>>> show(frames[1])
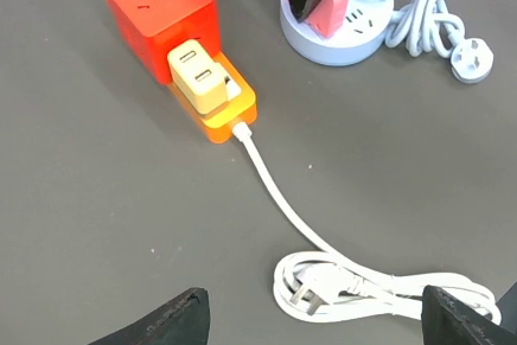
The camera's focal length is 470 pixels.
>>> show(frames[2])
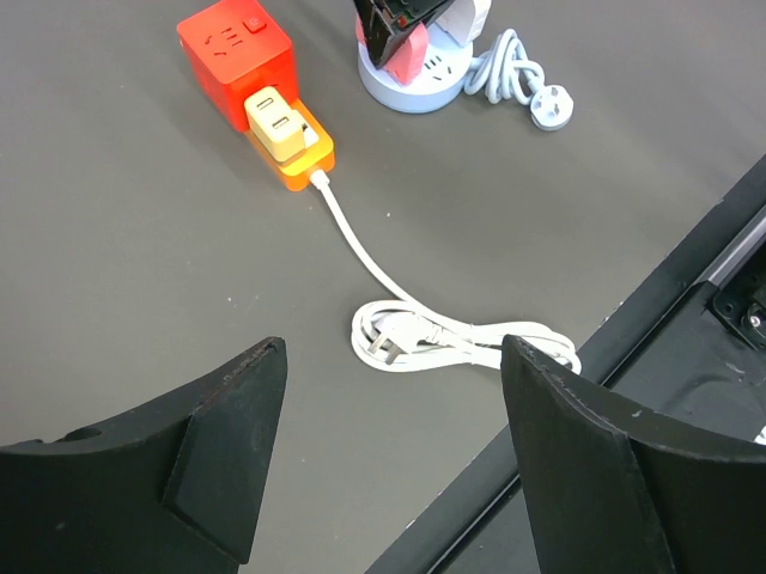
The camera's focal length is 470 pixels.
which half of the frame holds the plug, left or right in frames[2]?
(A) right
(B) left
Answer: (A)
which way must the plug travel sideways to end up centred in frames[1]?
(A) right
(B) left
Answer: (B)
